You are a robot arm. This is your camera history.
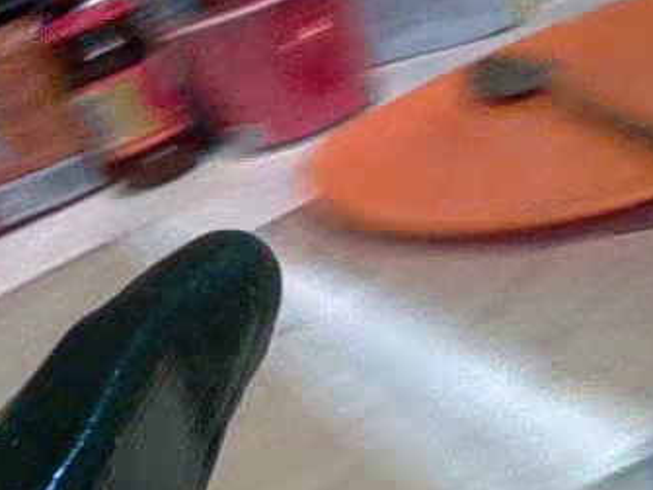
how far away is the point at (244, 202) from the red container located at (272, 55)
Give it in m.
0.089 m
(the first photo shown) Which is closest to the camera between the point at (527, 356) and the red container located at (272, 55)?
The point at (527, 356)
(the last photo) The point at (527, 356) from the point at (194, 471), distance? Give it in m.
0.126 m
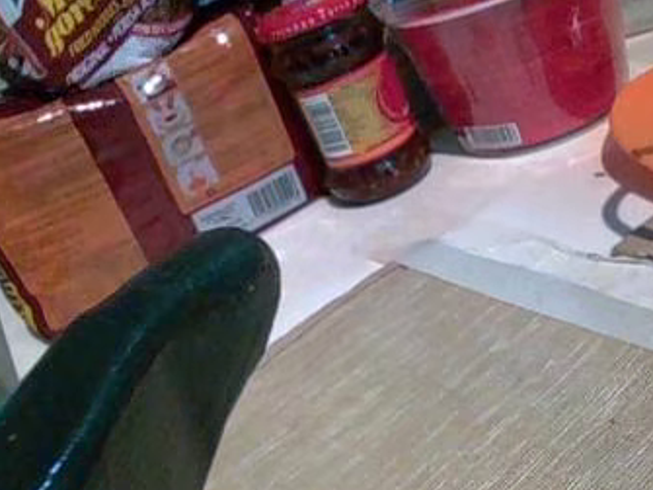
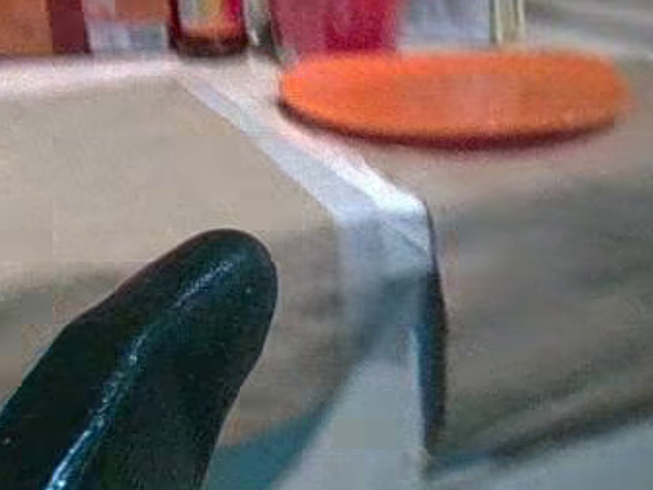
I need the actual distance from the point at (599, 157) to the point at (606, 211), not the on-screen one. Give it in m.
0.029 m
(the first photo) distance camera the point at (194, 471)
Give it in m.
0.084 m
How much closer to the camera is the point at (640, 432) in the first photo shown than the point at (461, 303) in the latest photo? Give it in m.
0.211 m
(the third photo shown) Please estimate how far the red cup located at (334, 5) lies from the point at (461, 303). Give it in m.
0.327 m
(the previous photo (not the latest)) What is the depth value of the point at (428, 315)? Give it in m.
0.297 m
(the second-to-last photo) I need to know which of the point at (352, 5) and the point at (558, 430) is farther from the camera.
The point at (352, 5)
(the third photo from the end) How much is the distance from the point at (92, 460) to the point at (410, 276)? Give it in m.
0.195 m
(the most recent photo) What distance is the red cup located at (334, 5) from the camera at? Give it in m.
0.611 m
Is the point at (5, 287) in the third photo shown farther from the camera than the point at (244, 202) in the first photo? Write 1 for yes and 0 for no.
0
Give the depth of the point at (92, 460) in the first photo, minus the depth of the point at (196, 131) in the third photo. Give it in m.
-0.392 m
